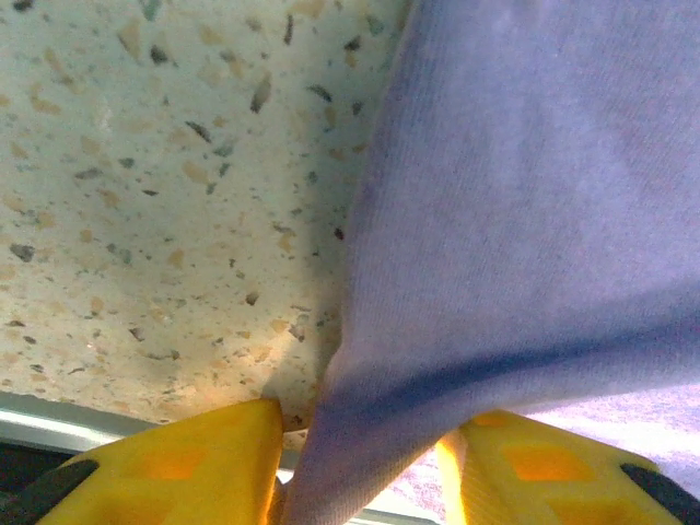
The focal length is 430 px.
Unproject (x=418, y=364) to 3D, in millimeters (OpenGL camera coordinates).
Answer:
(12, -18, -76)

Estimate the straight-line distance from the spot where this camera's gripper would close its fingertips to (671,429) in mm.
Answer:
77

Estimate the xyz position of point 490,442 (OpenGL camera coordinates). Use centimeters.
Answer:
(2.3, -3.0, -7.0)

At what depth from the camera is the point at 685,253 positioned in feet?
0.230

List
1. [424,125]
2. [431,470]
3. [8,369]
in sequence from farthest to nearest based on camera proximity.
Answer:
1. [431,470]
2. [8,369]
3. [424,125]

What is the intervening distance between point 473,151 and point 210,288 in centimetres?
4.5

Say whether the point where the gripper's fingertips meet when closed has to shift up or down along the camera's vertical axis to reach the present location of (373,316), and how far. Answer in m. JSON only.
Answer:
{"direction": "up", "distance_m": 0.025}

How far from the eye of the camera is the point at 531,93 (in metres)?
0.054

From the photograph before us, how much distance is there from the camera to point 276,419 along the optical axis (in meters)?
0.088

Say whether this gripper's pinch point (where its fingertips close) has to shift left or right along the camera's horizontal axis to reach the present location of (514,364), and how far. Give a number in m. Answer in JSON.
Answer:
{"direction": "right", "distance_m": 0.029}

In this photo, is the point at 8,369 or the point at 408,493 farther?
the point at 408,493

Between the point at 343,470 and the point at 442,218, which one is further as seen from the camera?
the point at 343,470

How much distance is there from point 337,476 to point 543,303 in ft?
0.167

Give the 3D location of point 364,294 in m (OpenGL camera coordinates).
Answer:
(0.002, -0.005, -0.069)

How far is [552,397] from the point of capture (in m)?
0.081

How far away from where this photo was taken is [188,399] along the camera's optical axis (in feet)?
0.281

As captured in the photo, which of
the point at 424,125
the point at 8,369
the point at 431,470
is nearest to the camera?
the point at 424,125

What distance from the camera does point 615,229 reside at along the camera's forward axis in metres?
0.065

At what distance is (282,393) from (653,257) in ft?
0.235

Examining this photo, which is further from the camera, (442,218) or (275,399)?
(275,399)

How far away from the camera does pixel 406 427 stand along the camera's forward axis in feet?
0.260

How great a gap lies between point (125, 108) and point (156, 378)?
0.169 feet

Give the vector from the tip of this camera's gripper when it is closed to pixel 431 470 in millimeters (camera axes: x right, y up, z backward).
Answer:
(19, -17, -10)

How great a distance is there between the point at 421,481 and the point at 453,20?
10.2 centimetres

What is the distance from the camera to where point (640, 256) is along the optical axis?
0.227ft

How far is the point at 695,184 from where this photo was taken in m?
0.063

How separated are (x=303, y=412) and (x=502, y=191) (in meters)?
0.060
